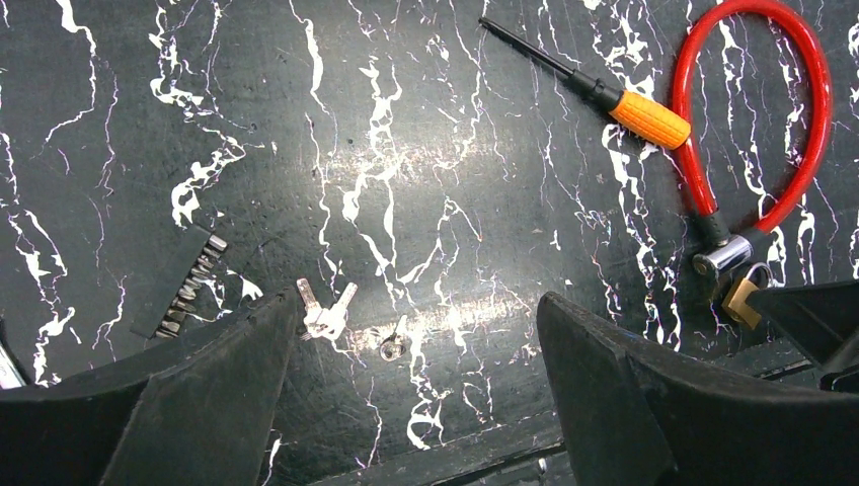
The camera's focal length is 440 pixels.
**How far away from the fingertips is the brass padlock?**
approx 34.9 cm

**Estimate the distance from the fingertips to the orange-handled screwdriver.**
It measures 27.9 cm.

